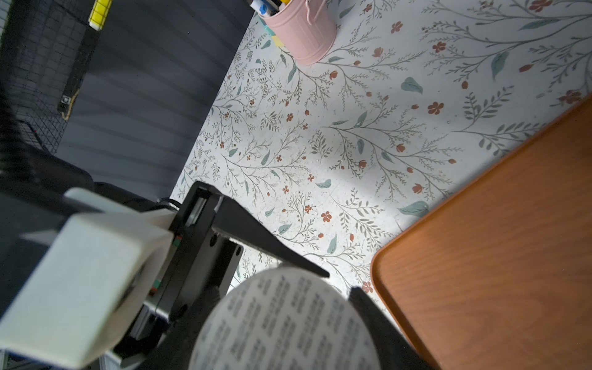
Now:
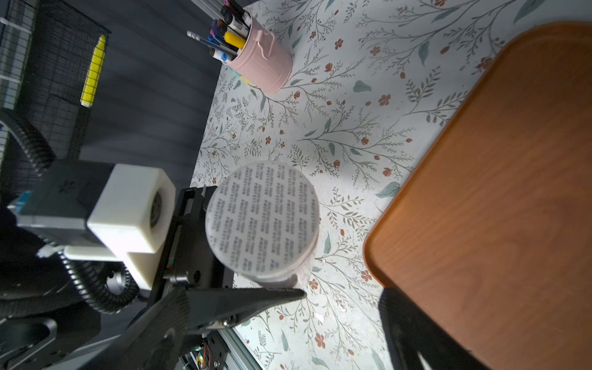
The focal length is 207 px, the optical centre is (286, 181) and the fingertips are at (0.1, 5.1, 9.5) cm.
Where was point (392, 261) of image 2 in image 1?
[399, 281]
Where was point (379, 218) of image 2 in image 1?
[397, 235]
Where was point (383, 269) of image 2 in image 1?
[387, 286]
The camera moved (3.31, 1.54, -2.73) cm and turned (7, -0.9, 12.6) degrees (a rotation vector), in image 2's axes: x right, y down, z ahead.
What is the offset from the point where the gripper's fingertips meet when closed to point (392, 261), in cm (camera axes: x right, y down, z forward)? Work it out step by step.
In image 1: (399, 281)
Lens distortion: small
Corrected for the turn = (399, 281) rotated by (-7, 0.9, -12.6) degrees = (434, 285)
Disparity in x = 434 - 392 = 42 px
Pixels from centre = 434 - 286 = 148 px
Depth = (focal length · move right - pixels from centre · move ahead) / disparity = (207 · 3.31 - 148 · (-2.73)) / 42 = (685.17 - (-404.04)) / 42 = 1089.21 / 42 = 25.9 cm
Right of the camera ≈ 13.1 cm
Down from the camera ≈ 9.3 cm
From the fingertips = (right, down, depth) - fingertips = (13.1, 9.3, 25.9) - (0.1, 5.1, 9.5) = (13.0, 4.2, 16.4) cm
If I closed now, would that point be between the fingertips? no
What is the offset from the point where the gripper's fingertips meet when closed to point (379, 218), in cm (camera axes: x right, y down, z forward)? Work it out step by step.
In image 1: (397, 235)
Lens distortion: small
Corrected for the turn = (397, 235) rotated by (-7, 0.9, -12.6) degrees = (417, 236)
Disparity in x = 417 - 379 = 38 px
Pixels from centre = 417 - 286 = 131 px
Depth = (focal length · move right - pixels from centre · move ahead) / disparity = (207 · 3.31 - 131 · (-2.73)) / 38 = (685.17 - (-357.63)) / 38 = 1042.8 / 38 = 27.4 cm
Right of the camera ≈ 12.3 cm
Down from the camera ≈ 4.5 cm
From the fingertips = (right, down, depth) - fingertips = (12.3, 4.5, 27.4) - (0.1, 5.1, 9.5) = (12.2, -0.6, 17.9) cm
If I closed now, would that point be between the fingertips? no
